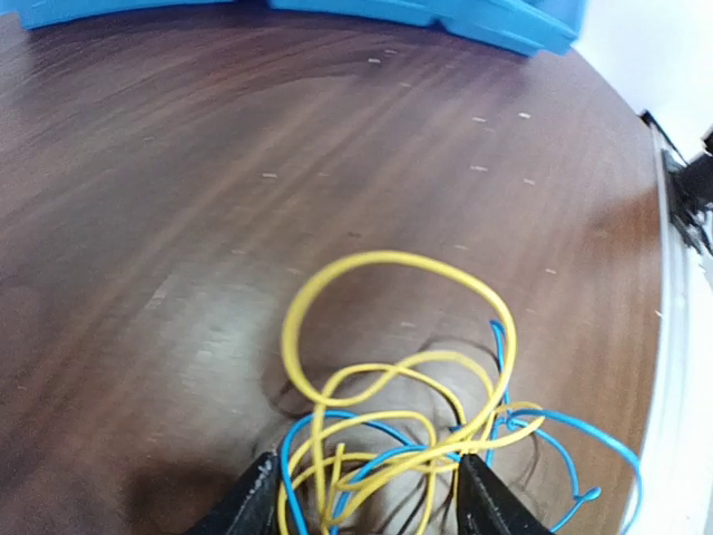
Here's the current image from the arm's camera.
In this image, the depth of pixel (156, 340) is roughly 10 centimeters.
The depth of pixel (640, 295) is 22 centimeters.
How much farther pixel (492, 176) is than pixel (118, 163) from the camera: 8 centimeters.
